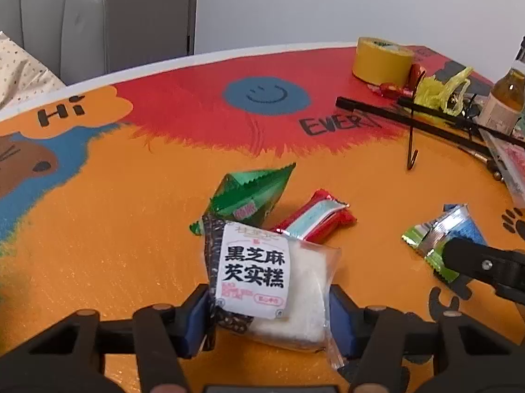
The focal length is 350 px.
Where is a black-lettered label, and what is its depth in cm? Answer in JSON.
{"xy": [260, 271], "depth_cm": 14.0}
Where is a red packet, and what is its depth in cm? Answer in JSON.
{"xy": [316, 218], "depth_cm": 21.1}
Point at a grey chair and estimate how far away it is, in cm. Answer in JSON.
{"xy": [23, 16], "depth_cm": 60.1}
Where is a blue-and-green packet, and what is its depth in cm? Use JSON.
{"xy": [442, 232], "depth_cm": 21.1}
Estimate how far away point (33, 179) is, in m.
0.229
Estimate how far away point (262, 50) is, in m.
0.462
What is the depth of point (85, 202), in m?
0.221
